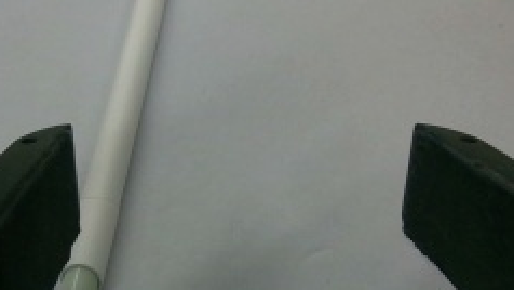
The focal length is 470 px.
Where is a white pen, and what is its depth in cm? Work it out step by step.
Pixel: (117, 128)
Opposite edges: (101, 122), (137, 131)
Apparent size = √((137 - 101)² + (131 - 122)²) = 37 px
True size ≈ 1.3 cm
Distance = focal length × true size / apparent size = 470 × 1.3 / 37 = 16.5 cm
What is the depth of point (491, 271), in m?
0.076
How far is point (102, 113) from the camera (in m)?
0.180
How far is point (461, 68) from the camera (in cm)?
17.3
